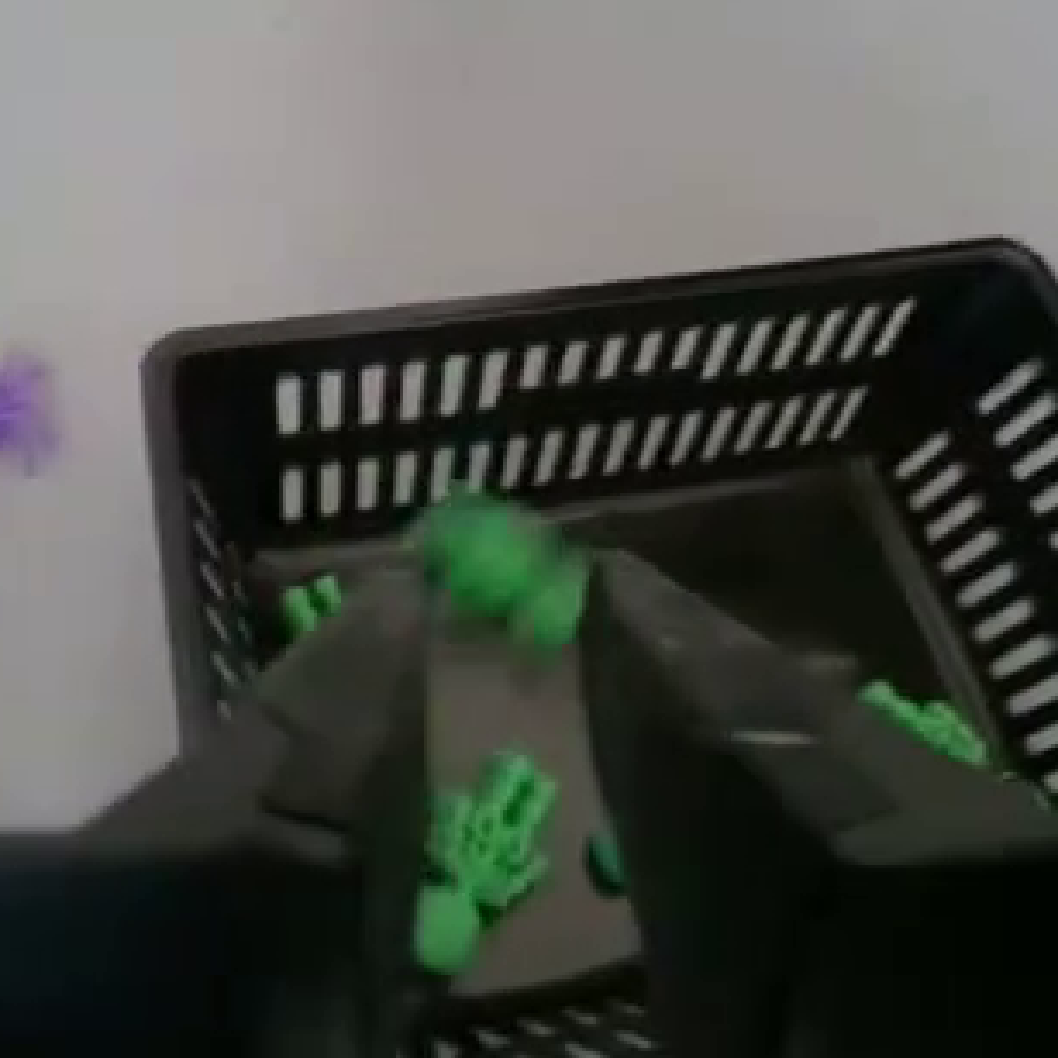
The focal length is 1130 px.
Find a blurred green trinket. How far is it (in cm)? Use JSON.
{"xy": [487, 563], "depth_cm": 19.9}
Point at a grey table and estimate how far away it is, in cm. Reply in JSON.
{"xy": [53, 163], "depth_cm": 25.4}
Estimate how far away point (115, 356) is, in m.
0.229
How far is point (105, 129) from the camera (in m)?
0.260
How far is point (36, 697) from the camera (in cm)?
19.2
